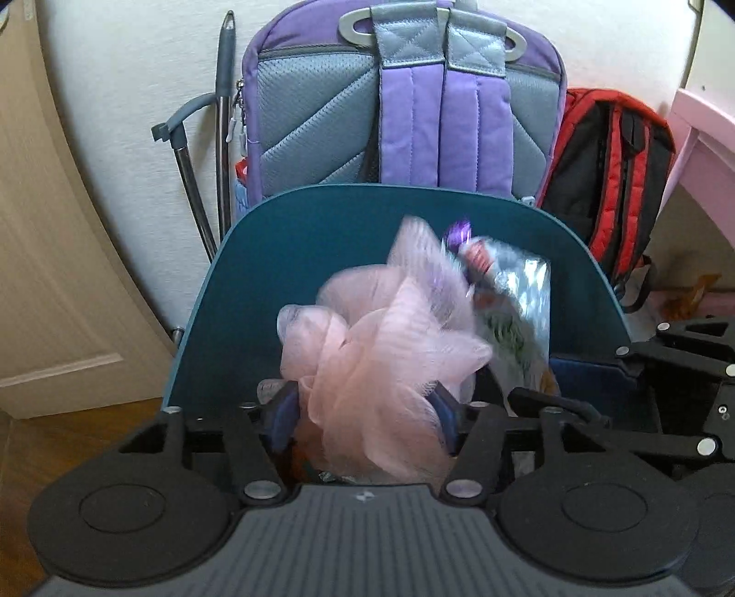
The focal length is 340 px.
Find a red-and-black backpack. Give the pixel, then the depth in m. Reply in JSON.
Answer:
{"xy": [615, 183], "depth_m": 0.382}

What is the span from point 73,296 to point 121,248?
0.448ft

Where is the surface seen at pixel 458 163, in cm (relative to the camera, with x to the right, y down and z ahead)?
(8.1, -12.1, 26.6)

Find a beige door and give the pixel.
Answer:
[55,229]

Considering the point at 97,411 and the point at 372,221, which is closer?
the point at 372,221

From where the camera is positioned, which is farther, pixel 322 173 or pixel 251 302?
pixel 322 173

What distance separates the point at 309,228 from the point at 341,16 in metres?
0.168

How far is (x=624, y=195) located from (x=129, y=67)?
74.2cm

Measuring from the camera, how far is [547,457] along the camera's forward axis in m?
0.066

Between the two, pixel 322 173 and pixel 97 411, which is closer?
pixel 322 173

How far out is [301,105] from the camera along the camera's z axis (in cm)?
24.0

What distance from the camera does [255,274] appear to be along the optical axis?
8.31 inches

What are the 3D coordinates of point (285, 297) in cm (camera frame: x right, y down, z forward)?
(-5.8, -0.6, 25.4)

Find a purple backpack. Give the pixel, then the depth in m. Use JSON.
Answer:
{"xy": [404, 110], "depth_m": 0.231}

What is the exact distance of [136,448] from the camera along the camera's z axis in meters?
0.074

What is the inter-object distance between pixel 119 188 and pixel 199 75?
24.8cm

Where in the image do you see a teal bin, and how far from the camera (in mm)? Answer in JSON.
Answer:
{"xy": [285, 257], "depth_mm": 236}

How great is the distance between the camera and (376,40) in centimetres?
20.0

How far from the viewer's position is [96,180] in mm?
425

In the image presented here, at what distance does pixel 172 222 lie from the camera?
528mm

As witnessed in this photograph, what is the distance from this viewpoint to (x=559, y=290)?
211 mm
